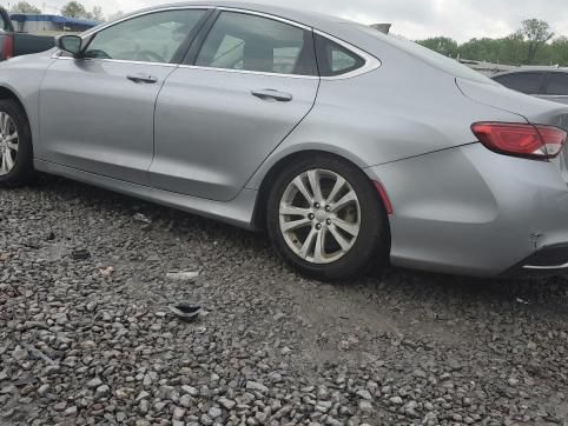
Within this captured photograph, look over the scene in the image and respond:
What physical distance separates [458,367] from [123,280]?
177 centimetres

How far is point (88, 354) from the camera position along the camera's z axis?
96.5 inches

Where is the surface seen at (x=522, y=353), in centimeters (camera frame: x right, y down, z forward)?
(111, 66, 276)

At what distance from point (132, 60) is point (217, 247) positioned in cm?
146

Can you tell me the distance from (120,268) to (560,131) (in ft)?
8.08

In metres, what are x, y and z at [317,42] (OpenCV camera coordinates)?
(0.20, -0.99, 3.43)

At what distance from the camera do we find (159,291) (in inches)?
123

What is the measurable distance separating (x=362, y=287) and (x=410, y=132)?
36.8 inches

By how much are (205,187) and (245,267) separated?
55 cm

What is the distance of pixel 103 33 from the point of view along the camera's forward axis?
173 inches

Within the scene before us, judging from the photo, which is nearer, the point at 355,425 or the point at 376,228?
the point at 355,425

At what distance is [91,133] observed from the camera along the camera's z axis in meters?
4.19

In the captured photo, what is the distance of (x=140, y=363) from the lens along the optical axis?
2.42 metres

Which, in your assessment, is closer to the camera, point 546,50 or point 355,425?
point 355,425

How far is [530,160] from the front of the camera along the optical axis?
281cm

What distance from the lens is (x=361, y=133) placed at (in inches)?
121

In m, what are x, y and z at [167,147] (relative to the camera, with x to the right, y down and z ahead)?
(-0.74, -0.42, 3.78)

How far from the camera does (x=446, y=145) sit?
113 inches

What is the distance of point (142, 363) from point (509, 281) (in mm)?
2309

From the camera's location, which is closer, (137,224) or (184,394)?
(184,394)

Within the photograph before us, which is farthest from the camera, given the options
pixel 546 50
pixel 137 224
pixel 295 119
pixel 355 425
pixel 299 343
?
pixel 546 50

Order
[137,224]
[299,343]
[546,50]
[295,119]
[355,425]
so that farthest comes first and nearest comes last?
[546,50]
[137,224]
[295,119]
[299,343]
[355,425]

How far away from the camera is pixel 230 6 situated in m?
3.88
